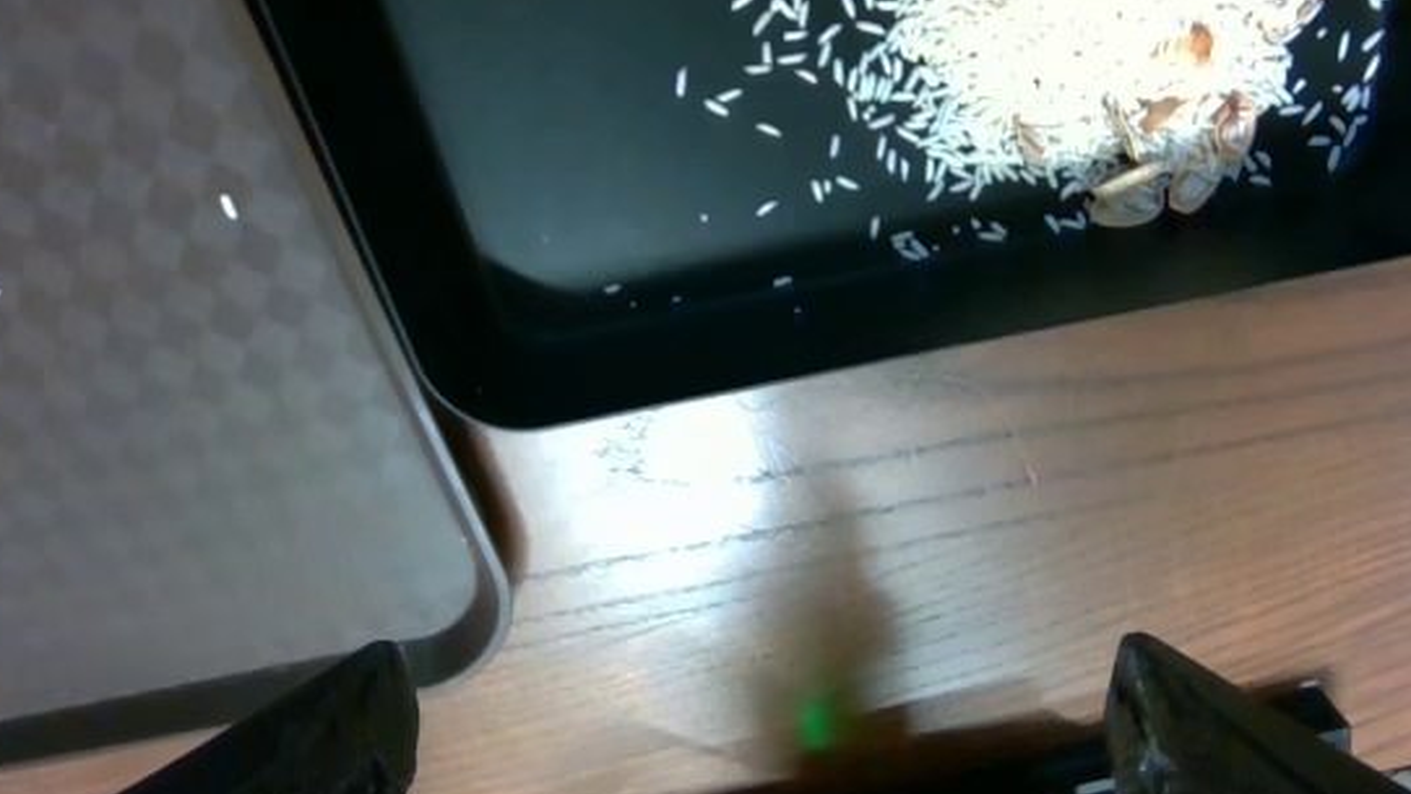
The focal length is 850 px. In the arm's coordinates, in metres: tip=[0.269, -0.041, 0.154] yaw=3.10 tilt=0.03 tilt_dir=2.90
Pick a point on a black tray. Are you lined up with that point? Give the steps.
Black tray: at (511, 141)
Spot straight below the gripper: (729, 280)
Offset right in the picture: about -0.059 m
Offset up in the picture: about 0.039 m
Picture right, in the arm's axes = (cos(yaw), sin(yaw)) = (cos(3.10), sin(3.10)) = (-0.999, 0.042)
Picture up, in the arm's axes = (-sin(yaw), cos(yaw)) = (-0.042, -0.999)
Move = offset right * picture right + offset up * picture up = -0.059 * (-0.999, 0.042) + 0.039 * (-0.042, -0.999) = (0.057, -0.041) m
Target = tip + move = (0.269, -0.041) + (0.057, -0.041) = (0.326, -0.082) m
Length of the move = sqrt(0.057^2 + (-0.041)^2) = 0.070 m
Lined up (within 0.02 m)? 0.070 >= 0.02, so no
